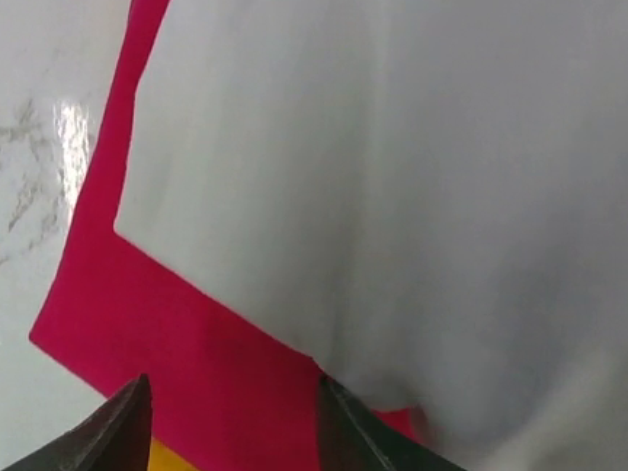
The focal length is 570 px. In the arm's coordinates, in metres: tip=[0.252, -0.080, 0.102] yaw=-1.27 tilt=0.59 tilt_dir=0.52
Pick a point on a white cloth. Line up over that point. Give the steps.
White cloth: pixel (432, 170)
Where the gripper would land: (237, 381)
Error right in the image ≈ 0.043 m
Error up in the image ≈ 0.058 m
Image right, in the arm's axes = (cos(yaw), sin(yaw)) = (cos(-1.27), sin(-1.27)) = (0.296, -0.955)
Image up, in the arm's axes = (-sin(yaw), cos(yaw)) = (0.955, 0.296)
Move = error right * image right + error up * image up = 0.043 * (0.296, -0.955) + 0.058 * (0.955, 0.296) = (0.068, -0.024) m
New position = tip + move = (0.252, -0.080) + (0.068, -0.024) = (0.320, -0.104) m
Length of the move = sqrt(0.068^2 + (-0.024)^2) = 0.072 m
Lined up to begin with (within 0.02 m)? 0.072 >= 0.02, so no
